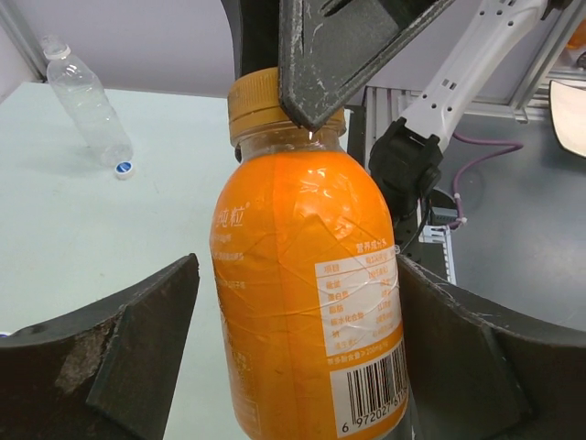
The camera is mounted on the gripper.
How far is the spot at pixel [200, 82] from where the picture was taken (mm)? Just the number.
785
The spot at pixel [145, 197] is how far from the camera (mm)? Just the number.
572
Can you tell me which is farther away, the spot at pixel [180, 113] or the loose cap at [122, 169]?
spot at pixel [180, 113]
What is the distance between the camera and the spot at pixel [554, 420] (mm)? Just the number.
60
